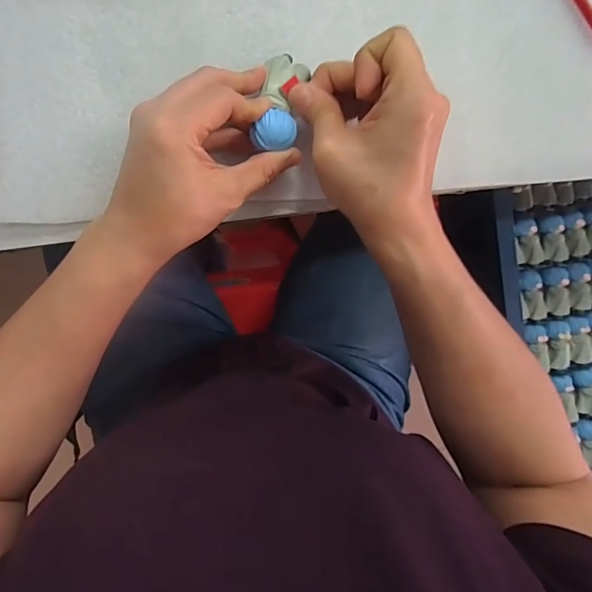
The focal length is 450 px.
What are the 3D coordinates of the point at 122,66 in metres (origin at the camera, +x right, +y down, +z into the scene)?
(-0.105, -0.139, 0.243)

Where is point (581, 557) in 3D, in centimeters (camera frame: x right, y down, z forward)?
(13.1, 11.9, 25.3)

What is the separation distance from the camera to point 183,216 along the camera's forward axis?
21.9 centimetres

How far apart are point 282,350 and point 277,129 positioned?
243 millimetres

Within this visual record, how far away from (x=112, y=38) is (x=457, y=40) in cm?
22.6

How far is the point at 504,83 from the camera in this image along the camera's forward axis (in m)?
0.313

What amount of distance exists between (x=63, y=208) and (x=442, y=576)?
256mm

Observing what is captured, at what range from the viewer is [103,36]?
9.32 inches

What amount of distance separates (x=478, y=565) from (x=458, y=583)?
0.051ft

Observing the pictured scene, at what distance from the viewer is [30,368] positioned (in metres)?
0.231

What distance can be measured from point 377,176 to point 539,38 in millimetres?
189

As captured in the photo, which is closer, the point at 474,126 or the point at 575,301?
the point at 474,126

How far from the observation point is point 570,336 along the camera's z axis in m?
0.599

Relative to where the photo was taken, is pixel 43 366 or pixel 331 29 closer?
pixel 43 366

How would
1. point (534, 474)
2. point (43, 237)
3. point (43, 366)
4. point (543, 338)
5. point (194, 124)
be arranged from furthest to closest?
point (543, 338), point (534, 474), point (43, 237), point (43, 366), point (194, 124)

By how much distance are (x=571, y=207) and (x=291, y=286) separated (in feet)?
1.135

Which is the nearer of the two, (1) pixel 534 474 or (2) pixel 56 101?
(2) pixel 56 101

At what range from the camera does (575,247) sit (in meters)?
0.578

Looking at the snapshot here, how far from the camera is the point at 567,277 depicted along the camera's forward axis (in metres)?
0.588

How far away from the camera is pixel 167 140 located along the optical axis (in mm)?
198

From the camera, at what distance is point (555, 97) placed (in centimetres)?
32.4

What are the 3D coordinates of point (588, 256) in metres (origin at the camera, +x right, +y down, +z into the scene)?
(0.345, -0.055, 0.587)

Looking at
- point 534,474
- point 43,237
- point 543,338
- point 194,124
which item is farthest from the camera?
point 543,338
